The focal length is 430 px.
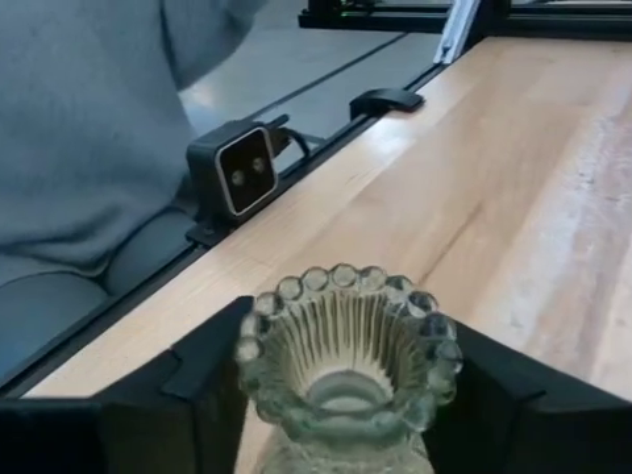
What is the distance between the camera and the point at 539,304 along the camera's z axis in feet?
0.643

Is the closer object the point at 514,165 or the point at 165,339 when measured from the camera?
the point at 165,339

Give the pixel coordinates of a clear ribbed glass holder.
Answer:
(346, 345)

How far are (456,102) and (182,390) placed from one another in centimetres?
37.8

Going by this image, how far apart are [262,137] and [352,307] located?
7.50 inches

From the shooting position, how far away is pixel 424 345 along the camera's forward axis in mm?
75

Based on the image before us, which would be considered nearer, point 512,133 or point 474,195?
point 474,195

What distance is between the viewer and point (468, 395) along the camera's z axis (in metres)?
0.072

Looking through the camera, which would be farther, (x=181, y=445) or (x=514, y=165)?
(x=514, y=165)

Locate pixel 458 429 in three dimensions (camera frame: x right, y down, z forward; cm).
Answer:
(2.4, 3.3, 7.5)

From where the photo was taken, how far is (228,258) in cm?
23.6

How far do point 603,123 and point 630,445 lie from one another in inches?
13.81

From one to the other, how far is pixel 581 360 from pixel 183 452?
0.557 ft

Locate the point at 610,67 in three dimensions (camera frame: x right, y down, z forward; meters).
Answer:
(0.270, -0.156, 0.414)

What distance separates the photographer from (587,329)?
0.184 m

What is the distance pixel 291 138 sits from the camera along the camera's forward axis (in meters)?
0.302

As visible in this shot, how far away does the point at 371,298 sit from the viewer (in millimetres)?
82

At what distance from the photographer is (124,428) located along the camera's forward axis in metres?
0.037
